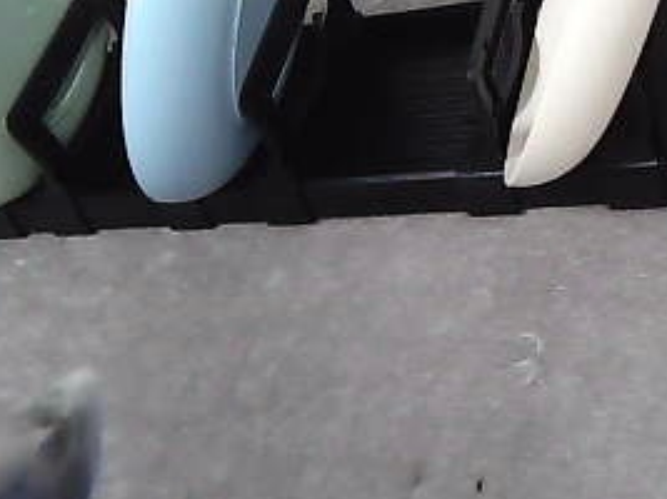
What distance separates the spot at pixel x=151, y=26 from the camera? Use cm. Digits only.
39.0
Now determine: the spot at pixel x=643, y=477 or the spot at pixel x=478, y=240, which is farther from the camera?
spot at pixel x=478, y=240
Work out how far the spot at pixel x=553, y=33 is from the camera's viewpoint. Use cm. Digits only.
34.7
